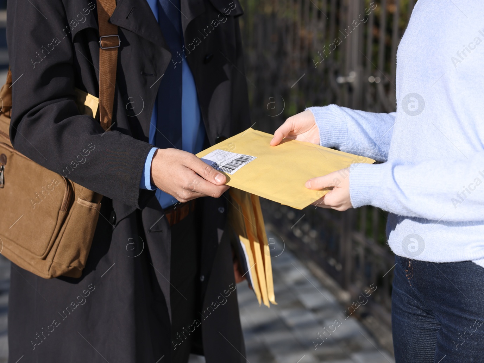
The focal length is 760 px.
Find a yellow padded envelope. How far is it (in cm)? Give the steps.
Position in the image: (280, 167)
Endpoints: (196, 155), (372, 162)
Span in pixels = sqrt((372 - 196)^2 + (162 - 155)^2) = 176 px
Actual span ≈ 28.0 cm
Depth = focal length * actual span / span in pixels = 760 * 28.0 / 176 = 120.9 cm
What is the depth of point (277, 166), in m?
1.215
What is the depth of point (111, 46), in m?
1.275
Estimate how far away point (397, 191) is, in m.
1.101
